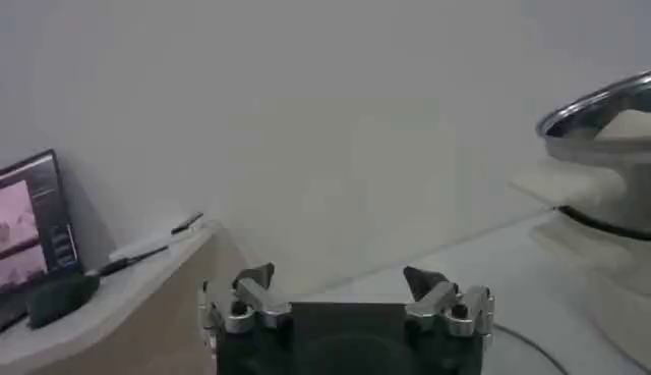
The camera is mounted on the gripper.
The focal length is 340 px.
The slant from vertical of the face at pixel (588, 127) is 23 deg.
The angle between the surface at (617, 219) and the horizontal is 90 deg.
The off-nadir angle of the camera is 79 deg.
